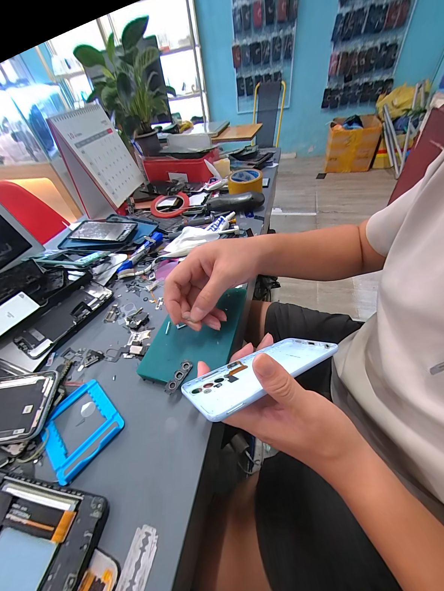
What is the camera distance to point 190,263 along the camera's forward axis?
0.251 m

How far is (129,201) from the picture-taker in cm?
58.1

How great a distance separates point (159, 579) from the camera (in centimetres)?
15.9

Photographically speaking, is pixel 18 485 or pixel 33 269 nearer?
pixel 18 485

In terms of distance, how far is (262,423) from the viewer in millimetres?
191

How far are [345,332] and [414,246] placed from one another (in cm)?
28.5

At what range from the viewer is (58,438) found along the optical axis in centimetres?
23.2

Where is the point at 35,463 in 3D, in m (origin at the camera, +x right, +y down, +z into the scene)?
(-0.195, 0.176, 0.219)

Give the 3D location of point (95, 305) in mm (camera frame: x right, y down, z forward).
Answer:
(-213, 17, 354)

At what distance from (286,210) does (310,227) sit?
314mm

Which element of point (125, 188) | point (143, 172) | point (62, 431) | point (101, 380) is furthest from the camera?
point (143, 172)

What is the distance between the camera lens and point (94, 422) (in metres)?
0.239

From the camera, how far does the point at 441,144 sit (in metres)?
1.022

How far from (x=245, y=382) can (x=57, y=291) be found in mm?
361

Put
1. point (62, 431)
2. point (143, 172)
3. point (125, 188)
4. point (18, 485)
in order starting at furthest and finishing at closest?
point (143, 172) → point (125, 188) → point (62, 431) → point (18, 485)

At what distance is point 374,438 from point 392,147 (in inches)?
107.18

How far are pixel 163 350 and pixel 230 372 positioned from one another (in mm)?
99

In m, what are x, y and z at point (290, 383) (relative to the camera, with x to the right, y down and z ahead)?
(0.055, 0.070, 0.166)

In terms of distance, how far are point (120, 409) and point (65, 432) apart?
0.061 m

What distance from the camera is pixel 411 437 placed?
206 millimetres

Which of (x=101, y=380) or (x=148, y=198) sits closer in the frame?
(x=101, y=380)

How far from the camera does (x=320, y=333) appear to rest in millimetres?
516

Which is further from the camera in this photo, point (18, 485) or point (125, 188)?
point (125, 188)
